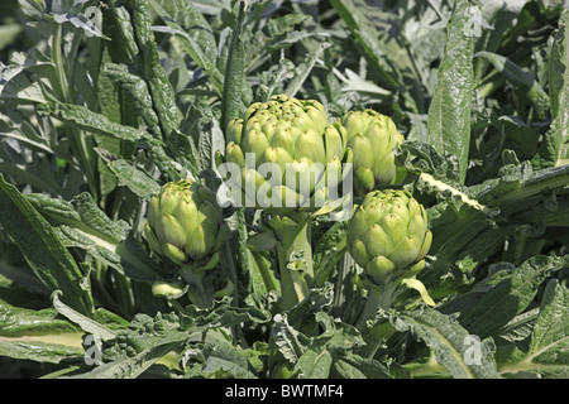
Straight-line distance, the green artichoke at (287, 153) to the artichoke stem at (295, 258): 115 mm.
The distance from the camera to the artichoke bud at (388, 236) is 971 mm.
The estimated depth of the green artichoke at (287, 153) from the camera is 963 mm.
The distance from the camera to point (349, 59) exceeds that to the green leaf at (96, 235) by 347 mm.
Measured from the camera, the artichoke stem at (295, 258) is 1033 mm away.
Seen from the camera, point (479, 294) lies at a depth of 1079 mm.
The estimated distance from the artichoke bud at (388, 236) to the green leaf at (96, 235) is 316 mm.
